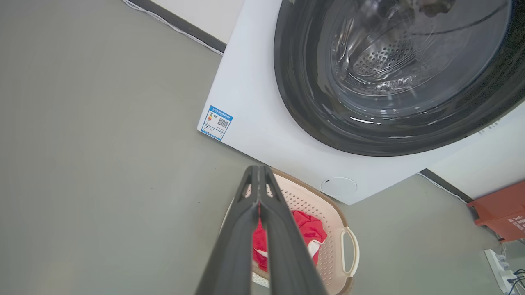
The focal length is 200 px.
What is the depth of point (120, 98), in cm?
58.3
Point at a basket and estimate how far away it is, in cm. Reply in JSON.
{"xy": [307, 200], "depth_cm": 53.7}
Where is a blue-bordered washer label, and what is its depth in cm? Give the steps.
Position in the image: (217, 120)
Edge pixels: (205, 118), (227, 128)
Span in the image = √((227 - 205)² + (128 - 118)²) = 24 px
True span ≈ 6.7 cm
Depth = focal length × true span / span in the image = 200 × 6.7 / 24 = 55.8 cm
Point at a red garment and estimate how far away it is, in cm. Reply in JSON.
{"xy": [309, 223], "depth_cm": 50.2}
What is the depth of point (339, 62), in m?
0.408
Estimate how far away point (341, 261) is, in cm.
44.4
